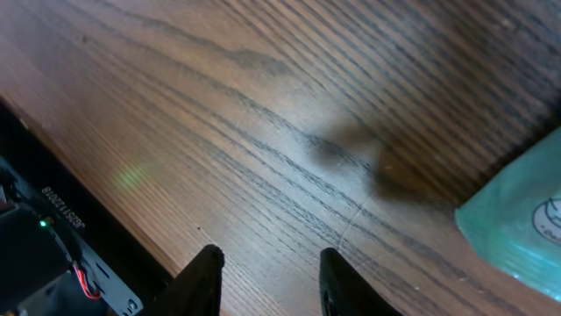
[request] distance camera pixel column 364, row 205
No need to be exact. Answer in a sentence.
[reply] I'd say 11 cm.
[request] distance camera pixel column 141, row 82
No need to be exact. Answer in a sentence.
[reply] I'd say 15 cm.
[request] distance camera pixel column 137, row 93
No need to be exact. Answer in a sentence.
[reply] I'd say 15 cm.
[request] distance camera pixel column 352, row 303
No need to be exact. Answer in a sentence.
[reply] I'd say 6 cm.
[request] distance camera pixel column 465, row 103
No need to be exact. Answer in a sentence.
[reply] I'd say 8 cm.
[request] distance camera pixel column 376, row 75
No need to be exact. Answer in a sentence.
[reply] I'd say 9 cm.
